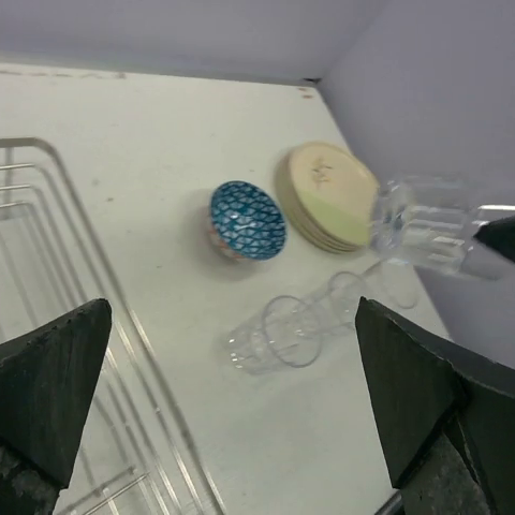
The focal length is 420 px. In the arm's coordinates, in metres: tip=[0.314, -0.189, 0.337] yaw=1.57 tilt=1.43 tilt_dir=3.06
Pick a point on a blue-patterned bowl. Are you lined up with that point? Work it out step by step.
Blue-patterned bowl: pixel (247, 230)
Where the gripper would land if it went straight down: (60, 448)
Gap right in the picture ≈ 0.177 m
Gap up in the picture ≈ 0.294 m
Picture right, in the arm's axes = (cos(yaw), sin(yaw)) = (cos(1.57), sin(1.57)) = (0.001, 1.000)
Picture up, in the arm's axes = (-sin(yaw), cos(yaw)) = (-1.000, 0.001)
Move = gap right · picture right + gap up · picture up = 0.177 · (0.001, 1.000) + 0.294 · (-1.000, 0.001) = (-0.294, 0.177) m
Target = tip + move = (0.314, -0.189) + (-0.294, 0.177) = (0.020, -0.012) m
Length of the move = √((-0.294)² + 0.177²) = 0.343 m
Lined up (within 0.02 m)? 0.343 ≥ 0.02, so no
